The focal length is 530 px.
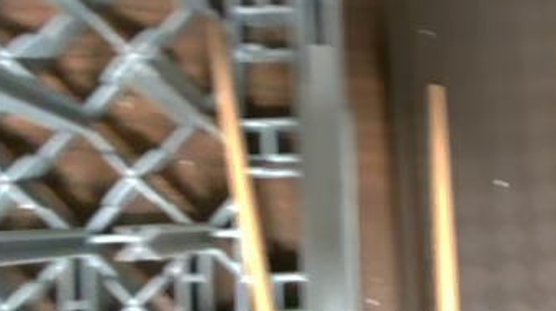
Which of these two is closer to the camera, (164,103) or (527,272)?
(164,103)

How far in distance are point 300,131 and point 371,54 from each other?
0.05 metres

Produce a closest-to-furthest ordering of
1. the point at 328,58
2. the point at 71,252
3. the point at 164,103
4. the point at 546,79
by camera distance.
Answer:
the point at 328,58 < the point at 164,103 < the point at 71,252 < the point at 546,79

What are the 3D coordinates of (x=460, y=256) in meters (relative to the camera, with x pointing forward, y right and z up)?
(0.232, 0.082, -0.046)

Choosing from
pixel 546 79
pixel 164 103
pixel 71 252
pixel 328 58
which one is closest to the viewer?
pixel 328 58

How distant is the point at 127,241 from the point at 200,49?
0.09 meters

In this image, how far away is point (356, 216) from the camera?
23.9 centimetres

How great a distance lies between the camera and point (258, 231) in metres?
0.23

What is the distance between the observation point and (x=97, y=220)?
0.24m

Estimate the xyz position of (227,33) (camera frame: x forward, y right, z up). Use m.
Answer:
(0.244, -0.022, 0.054)

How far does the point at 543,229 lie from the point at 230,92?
15.3 centimetres

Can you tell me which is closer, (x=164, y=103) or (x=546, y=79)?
(x=164, y=103)

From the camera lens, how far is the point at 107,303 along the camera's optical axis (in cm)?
23.2

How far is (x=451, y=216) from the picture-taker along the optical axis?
0.23 metres

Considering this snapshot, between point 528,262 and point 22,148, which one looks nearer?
point 528,262

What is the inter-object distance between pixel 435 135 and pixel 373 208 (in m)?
0.04

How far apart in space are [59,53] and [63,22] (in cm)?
1.8

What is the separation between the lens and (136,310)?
22.1cm

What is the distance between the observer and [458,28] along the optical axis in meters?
0.25

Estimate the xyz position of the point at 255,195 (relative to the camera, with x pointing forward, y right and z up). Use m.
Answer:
(0.238, -0.009, -0.018)

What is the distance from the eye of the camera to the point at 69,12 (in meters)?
0.24

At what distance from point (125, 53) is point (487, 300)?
19.9 cm

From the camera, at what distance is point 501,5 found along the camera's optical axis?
0.25 meters
